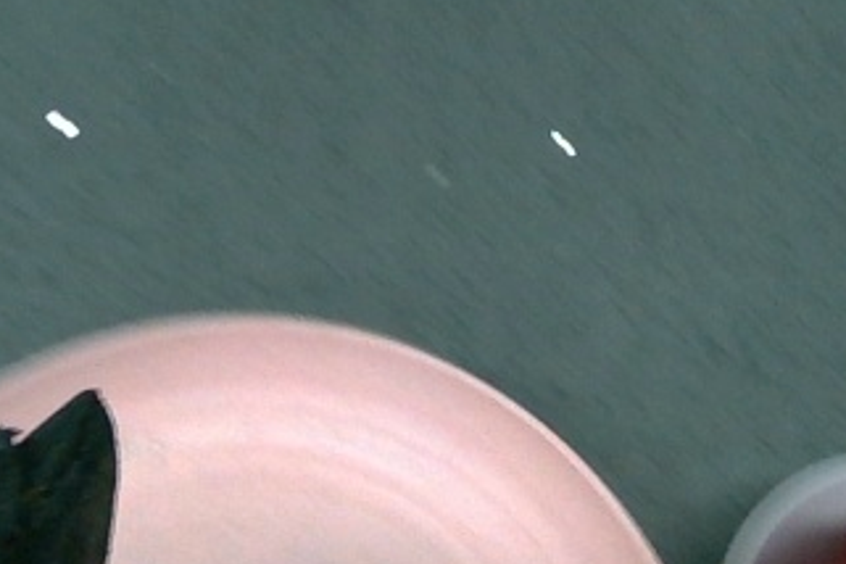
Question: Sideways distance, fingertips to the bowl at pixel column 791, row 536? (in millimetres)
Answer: It comes to 90 millimetres to the right.

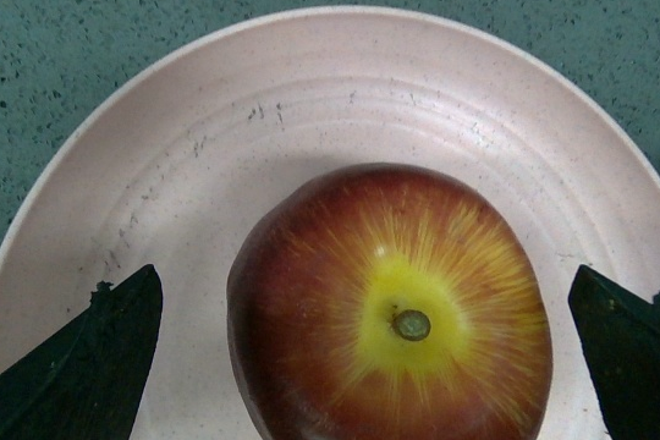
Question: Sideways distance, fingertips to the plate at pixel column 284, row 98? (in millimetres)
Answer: It comes to 20 millimetres to the left.

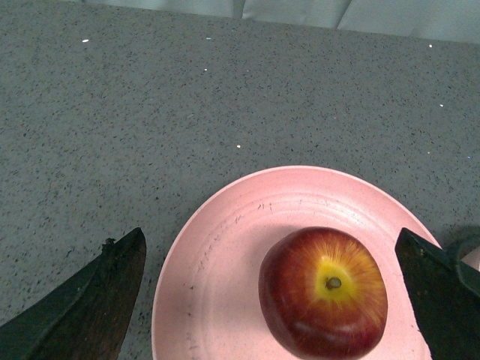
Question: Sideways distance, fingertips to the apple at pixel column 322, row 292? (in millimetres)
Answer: It comes to 35 millimetres to the right.

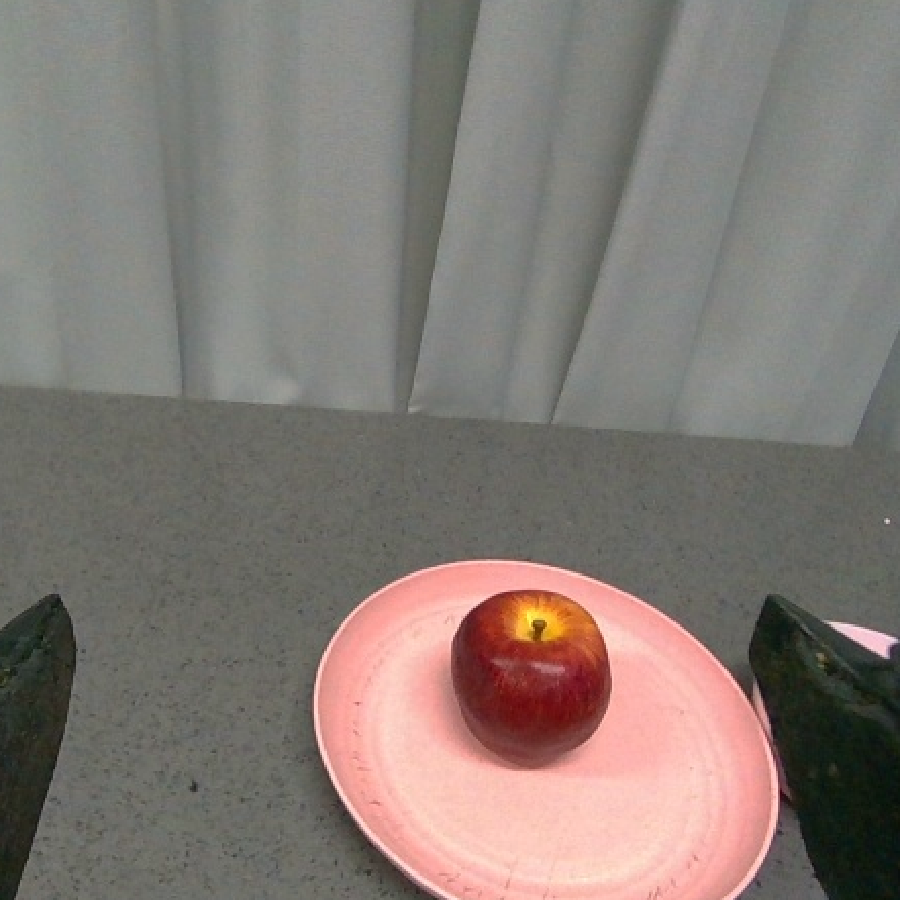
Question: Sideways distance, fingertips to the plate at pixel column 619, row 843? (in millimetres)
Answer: It comes to 125 millimetres to the right.

